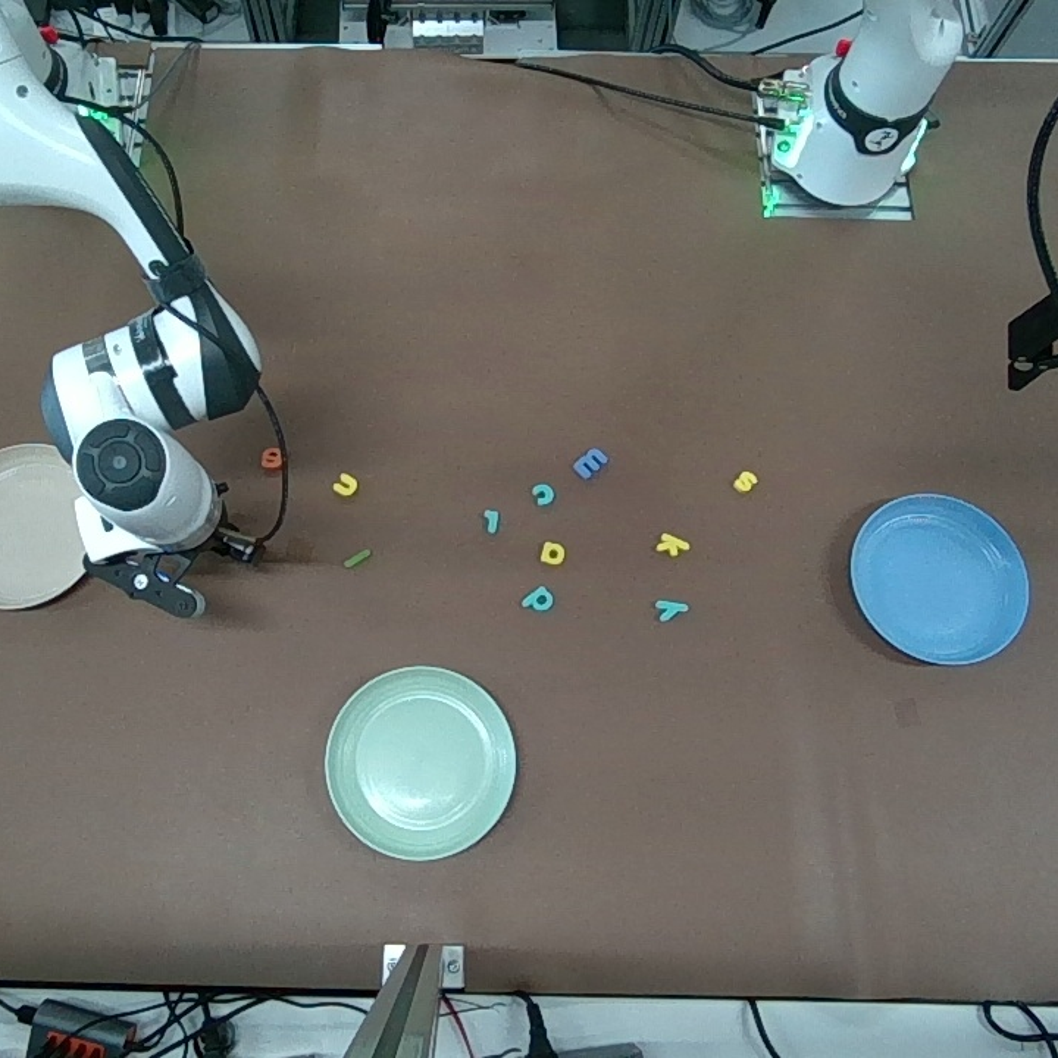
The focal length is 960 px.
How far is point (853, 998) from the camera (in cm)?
95.0
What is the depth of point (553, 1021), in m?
0.952
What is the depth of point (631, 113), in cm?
131.2
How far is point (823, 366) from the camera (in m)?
1.183
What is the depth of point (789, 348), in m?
1.189
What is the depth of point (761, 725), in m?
1.043
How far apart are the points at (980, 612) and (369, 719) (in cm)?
69.7
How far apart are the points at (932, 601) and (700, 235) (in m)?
0.538
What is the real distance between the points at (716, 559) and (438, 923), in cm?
50.3
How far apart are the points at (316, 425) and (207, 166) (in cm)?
41.1
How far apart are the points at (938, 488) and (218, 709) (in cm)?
86.8
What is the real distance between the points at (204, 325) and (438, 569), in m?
0.427
